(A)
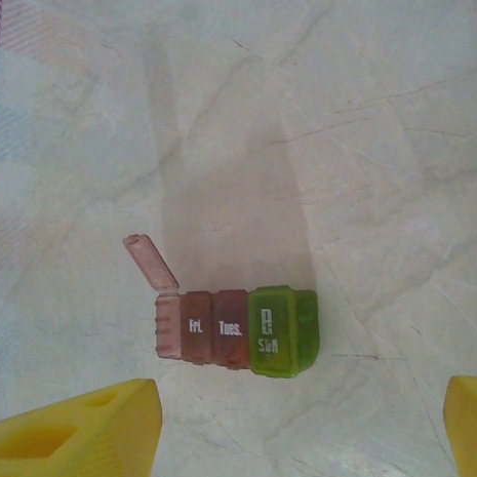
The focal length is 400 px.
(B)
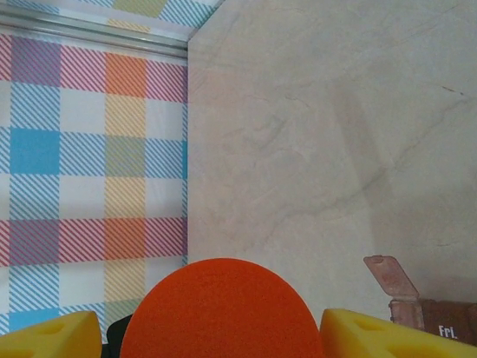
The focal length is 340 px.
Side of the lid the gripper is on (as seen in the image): left
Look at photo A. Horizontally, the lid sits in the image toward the left.
